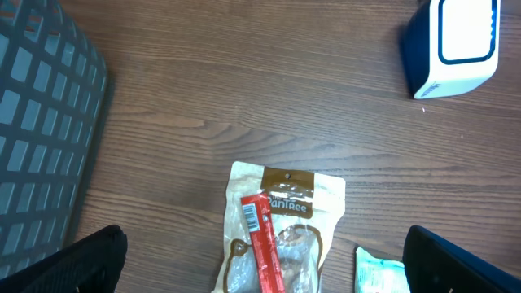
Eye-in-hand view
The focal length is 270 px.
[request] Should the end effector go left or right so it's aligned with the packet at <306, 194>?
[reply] right
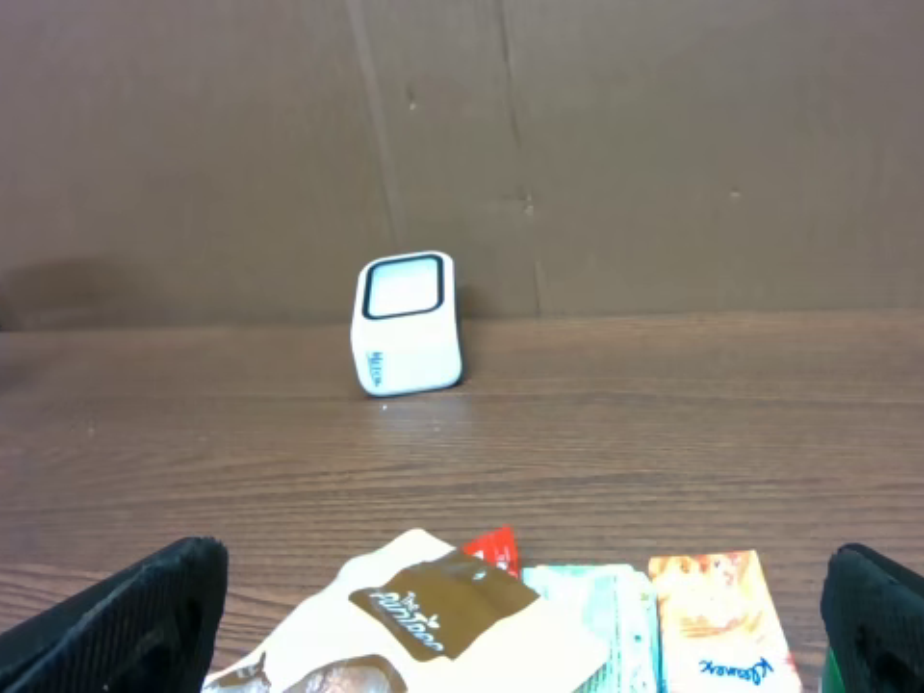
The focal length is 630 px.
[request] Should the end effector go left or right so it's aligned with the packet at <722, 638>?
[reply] right
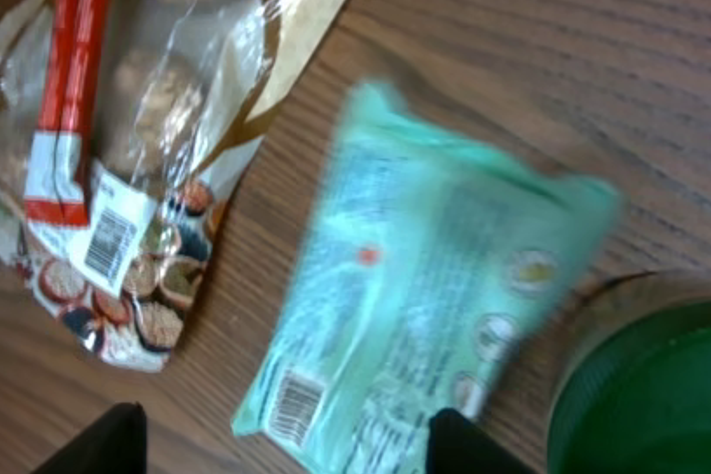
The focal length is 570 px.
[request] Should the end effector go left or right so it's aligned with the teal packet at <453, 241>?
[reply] right
